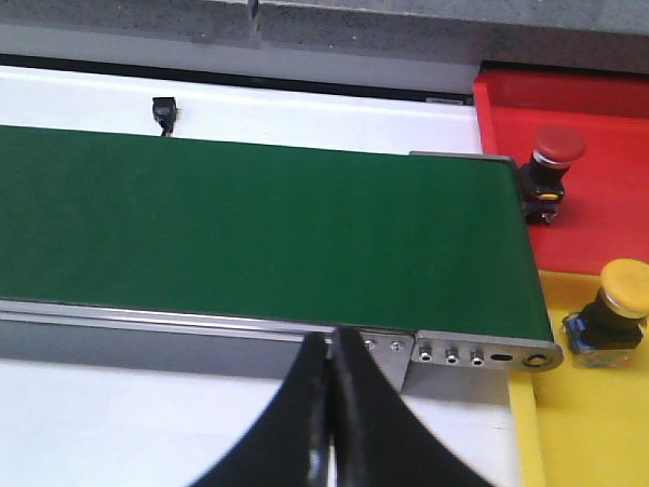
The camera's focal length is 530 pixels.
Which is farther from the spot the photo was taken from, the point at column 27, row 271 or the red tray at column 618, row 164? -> The red tray at column 618, row 164.
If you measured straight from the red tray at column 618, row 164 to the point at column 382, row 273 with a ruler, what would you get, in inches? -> 12.1 inches.
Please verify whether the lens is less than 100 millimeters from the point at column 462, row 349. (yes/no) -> No.
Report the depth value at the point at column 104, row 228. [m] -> 0.336 meters.
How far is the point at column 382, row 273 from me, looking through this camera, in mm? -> 319 millimeters.
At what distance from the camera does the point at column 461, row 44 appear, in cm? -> 49.1 centimeters.
